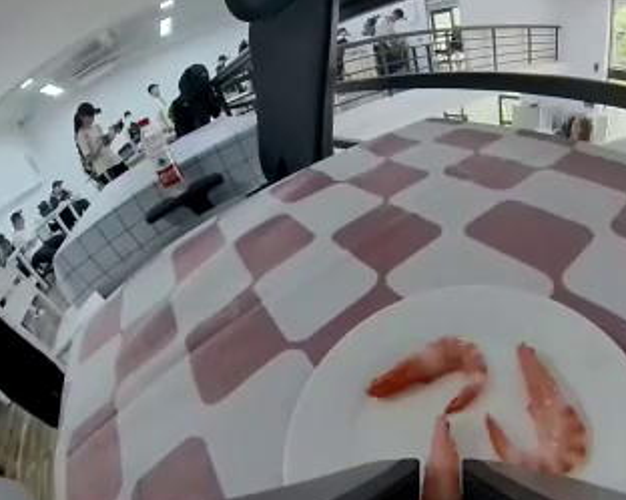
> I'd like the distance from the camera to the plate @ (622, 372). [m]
0.067 metres
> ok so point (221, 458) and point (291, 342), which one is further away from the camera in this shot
point (291, 342)
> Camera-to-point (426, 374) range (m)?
0.117 metres
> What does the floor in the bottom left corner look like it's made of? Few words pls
Wood or wood-look planks
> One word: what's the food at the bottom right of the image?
Shrimp
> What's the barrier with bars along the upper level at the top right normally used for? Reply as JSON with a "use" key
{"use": "keeping people from falling off the edge"}
